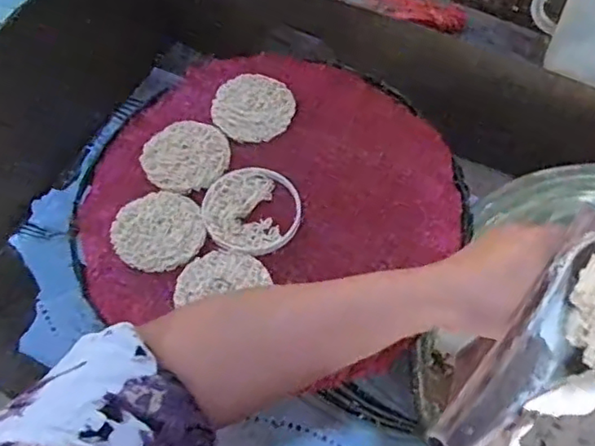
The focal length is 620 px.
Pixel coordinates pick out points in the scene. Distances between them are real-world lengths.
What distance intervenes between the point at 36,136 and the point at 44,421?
23.56 inches

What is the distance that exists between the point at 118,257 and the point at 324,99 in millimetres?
256

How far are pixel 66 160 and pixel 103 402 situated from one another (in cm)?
63.7

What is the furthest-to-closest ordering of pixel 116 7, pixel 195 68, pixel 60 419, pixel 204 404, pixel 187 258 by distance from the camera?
1. pixel 116 7
2. pixel 195 68
3. pixel 187 258
4. pixel 204 404
5. pixel 60 419

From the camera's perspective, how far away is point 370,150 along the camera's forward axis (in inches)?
23.64

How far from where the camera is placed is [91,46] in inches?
32.29

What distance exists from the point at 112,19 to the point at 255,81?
30.1 centimetres

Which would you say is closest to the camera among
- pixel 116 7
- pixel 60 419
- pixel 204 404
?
pixel 60 419

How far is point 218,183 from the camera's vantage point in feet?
1.896

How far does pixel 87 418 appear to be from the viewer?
1.012 feet

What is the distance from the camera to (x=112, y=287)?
21.12 inches

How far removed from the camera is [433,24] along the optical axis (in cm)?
82.3

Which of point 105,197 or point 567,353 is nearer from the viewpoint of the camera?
point 567,353

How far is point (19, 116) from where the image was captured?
77.2 centimetres

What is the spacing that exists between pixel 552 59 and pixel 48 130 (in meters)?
0.663

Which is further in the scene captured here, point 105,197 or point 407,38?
point 407,38

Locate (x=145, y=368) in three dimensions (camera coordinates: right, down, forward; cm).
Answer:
(-8.6, 8.3, 35.6)

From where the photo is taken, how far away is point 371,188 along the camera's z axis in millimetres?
581

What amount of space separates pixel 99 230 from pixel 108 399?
259 millimetres

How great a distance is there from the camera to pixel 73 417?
0.308 metres

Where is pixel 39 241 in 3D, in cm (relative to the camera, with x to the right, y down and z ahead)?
(-32.5, 2.3, 78.5)

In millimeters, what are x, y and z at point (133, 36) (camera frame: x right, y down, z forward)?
(-233, -266, 879)

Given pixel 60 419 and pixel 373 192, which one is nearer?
pixel 60 419
